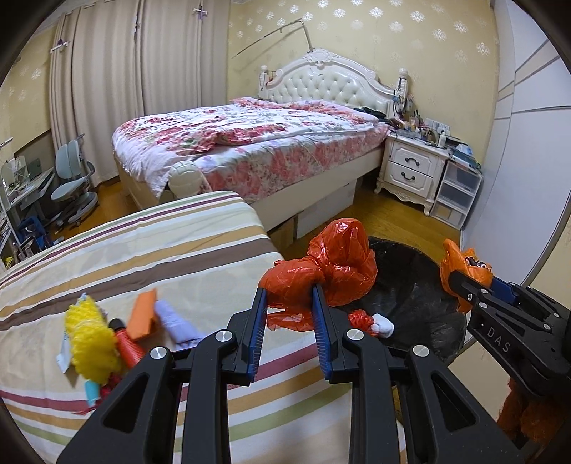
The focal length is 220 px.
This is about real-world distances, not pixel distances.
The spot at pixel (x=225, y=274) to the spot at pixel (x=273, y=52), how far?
~3.08 m
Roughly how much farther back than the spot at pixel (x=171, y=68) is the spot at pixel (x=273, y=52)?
~0.28 m
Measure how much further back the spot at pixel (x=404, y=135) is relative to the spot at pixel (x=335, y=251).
~1.31 m
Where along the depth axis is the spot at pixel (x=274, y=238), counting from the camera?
~1.05 m
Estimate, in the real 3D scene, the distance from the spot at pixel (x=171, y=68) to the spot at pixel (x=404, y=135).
~2.73 m
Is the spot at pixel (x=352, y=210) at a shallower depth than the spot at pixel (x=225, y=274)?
No
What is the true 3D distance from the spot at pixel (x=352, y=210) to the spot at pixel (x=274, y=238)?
~0.76 m
